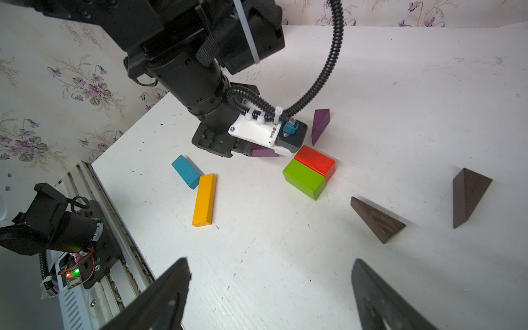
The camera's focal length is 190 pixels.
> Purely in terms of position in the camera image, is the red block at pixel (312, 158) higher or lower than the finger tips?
higher
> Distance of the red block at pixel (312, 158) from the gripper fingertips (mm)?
221
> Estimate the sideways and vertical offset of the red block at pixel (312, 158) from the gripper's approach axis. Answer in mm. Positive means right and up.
73, -37
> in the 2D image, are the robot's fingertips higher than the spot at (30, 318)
yes
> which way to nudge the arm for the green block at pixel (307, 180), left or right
right
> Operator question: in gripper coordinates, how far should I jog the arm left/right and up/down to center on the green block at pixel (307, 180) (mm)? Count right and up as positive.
61, -58
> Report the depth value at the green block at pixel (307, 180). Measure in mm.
280
